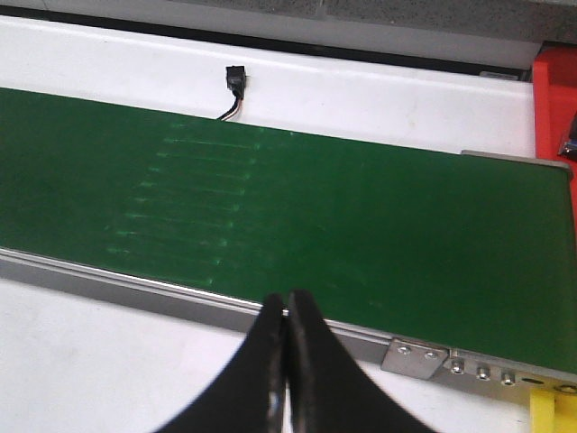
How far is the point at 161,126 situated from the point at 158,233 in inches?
4.02

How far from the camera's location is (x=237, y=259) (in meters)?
0.301

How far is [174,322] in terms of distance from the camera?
13.91 inches

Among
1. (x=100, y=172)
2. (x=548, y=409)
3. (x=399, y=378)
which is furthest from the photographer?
(x=100, y=172)

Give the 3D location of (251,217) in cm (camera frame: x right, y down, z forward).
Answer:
(-2.4, 0.8, 31.8)

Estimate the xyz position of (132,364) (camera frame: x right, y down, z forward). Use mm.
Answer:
(-116, 120, 338)

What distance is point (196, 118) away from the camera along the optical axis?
373mm

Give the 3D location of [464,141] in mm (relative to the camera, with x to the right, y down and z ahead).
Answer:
(174, -63, 433)

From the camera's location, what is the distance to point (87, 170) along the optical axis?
352 mm

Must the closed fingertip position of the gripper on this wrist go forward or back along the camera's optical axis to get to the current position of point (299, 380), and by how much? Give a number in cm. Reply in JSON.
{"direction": "back", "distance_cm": 3.5}

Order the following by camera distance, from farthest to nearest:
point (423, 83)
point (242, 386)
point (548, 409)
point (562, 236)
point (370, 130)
1. point (423, 83)
2. point (370, 130)
3. point (562, 236)
4. point (548, 409)
5. point (242, 386)

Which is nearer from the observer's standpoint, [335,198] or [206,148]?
[335,198]

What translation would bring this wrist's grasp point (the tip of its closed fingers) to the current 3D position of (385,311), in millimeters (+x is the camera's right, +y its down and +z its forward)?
(59, 33, 159)

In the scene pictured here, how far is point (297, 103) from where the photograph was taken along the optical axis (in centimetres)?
47.6

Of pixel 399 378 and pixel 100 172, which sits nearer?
pixel 399 378

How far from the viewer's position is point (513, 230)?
300 millimetres

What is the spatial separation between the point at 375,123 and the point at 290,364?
1.282 ft

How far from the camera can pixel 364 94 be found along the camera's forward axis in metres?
0.477

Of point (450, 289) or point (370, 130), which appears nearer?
point (450, 289)

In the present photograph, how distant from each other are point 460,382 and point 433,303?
80mm

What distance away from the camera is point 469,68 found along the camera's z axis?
0.484 m

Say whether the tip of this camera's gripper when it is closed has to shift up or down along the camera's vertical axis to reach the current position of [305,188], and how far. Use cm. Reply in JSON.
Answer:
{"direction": "up", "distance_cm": 4.5}

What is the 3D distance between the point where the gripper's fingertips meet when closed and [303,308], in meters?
0.017

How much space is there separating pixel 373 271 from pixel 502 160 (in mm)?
135

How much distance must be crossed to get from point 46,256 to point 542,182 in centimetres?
35.2

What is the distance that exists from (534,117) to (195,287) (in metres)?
0.338

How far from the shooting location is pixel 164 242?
312mm
